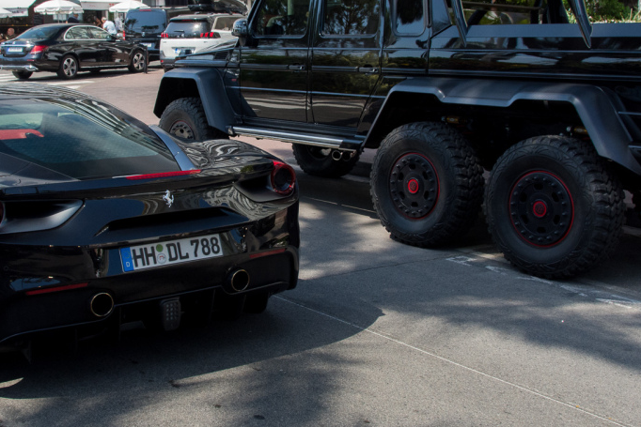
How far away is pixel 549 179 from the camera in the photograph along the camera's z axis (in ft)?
18.8

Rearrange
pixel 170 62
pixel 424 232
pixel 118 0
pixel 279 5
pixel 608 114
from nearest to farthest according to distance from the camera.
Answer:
pixel 608 114, pixel 424 232, pixel 279 5, pixel 170 62, pixel 118 0

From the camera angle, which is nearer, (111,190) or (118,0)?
(111,190)

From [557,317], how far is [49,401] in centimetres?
284

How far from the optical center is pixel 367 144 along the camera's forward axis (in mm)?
6924

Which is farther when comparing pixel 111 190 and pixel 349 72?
pixel 349 72

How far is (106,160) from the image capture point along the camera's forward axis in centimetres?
414

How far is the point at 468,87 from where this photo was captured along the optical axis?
6131 mm

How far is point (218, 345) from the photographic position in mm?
4391

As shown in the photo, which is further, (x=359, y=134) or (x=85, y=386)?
(x=359, y=134)

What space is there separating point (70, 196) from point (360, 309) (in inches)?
79.3

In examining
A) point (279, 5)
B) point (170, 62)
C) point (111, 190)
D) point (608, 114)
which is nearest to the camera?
point (111, 190)

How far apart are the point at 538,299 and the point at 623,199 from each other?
0.84 meters

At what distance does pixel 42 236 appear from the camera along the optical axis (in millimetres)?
3520

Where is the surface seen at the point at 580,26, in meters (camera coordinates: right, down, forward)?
(1.65, -1.19, 5.60)

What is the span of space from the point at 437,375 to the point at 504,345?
60 centimetres

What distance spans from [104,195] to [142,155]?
65 centimetres

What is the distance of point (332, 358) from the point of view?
4263 mm

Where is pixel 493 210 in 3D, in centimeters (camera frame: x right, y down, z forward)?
(117, -2, 600)

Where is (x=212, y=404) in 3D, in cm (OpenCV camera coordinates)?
(-46, 80, 369)

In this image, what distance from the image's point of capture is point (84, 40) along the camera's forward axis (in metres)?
25.6

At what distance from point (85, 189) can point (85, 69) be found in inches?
917

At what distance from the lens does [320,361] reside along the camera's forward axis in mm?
4216
